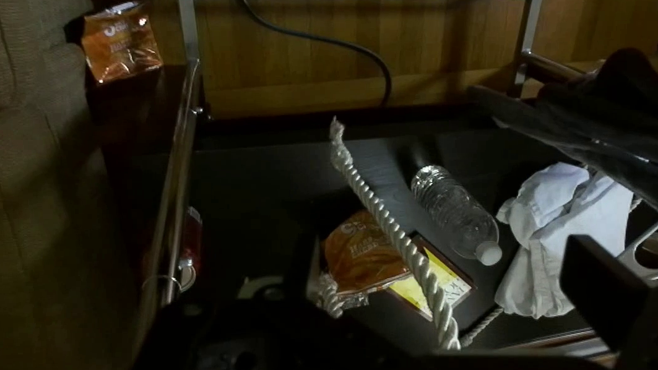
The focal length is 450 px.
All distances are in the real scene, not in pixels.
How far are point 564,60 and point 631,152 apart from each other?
73.7 cm

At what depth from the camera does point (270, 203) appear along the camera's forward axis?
0.645 m

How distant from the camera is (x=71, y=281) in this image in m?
0.672

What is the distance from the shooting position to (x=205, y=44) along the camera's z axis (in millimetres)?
946

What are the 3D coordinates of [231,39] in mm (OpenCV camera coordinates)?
(-199, -297, 950)

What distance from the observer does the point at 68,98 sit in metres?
0.761

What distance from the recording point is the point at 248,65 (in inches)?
38.64

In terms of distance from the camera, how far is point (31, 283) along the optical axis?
0.614 meters

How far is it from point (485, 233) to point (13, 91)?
0.565m

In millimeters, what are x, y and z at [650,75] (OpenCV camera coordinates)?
(401, -137, 551)

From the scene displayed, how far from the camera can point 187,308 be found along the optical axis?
106 millimetres

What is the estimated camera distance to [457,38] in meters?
1.039

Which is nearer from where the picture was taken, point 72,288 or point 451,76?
point 72,288

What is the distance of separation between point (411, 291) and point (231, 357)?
66.9 cm

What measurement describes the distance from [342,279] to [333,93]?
0.557 m

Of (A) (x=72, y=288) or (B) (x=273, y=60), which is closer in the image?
(A) (x=72, y=288)
